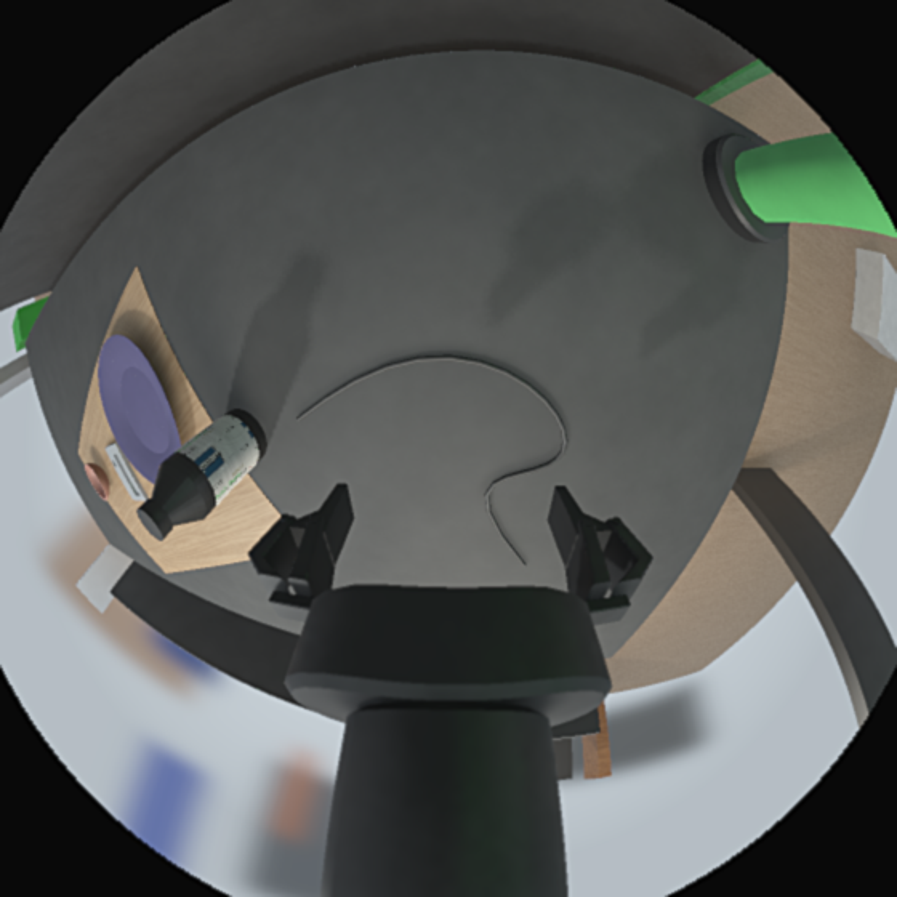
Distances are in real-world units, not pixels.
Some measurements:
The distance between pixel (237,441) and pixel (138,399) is 8.6 inches.
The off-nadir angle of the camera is 31 deg.
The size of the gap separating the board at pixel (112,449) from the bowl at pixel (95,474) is 3.5 inches.
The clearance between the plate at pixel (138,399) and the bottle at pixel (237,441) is 2.2 inches.
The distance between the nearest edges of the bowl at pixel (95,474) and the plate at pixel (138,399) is 8.6 inches.
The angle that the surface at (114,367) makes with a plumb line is 68 deg.
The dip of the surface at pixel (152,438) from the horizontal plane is 0 deg.
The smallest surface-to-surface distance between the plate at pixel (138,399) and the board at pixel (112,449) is 2.1 inches.
